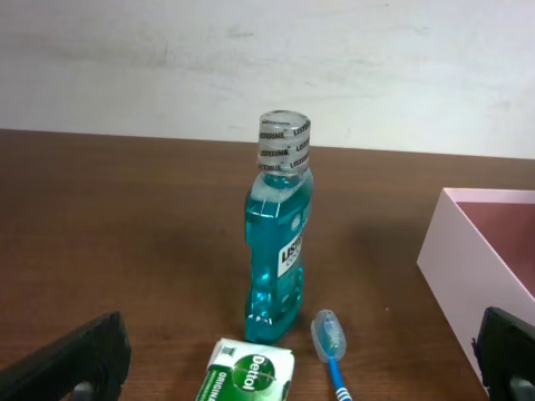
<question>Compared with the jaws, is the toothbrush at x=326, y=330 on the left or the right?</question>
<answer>right</answer>
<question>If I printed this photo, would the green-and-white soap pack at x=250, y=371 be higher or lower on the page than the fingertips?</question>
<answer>lower</answer>
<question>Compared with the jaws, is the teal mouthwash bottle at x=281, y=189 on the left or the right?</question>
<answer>left</answer>
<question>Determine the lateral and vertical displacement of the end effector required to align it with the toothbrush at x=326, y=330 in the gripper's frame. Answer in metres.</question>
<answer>0.015 m right, 0.138 m down</answer>
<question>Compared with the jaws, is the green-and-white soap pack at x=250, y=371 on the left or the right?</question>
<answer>left</answer>
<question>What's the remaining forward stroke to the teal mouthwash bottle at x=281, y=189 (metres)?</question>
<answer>approx. 0.133 m</answer>
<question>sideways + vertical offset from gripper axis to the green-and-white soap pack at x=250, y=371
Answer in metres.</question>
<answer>0.035 m left, 0.126 m down</answer>
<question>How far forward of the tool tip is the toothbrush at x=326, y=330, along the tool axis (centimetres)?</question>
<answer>approx. 13.4 cm</answer>
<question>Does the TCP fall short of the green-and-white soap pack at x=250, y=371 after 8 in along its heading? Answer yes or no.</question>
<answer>no</answer>
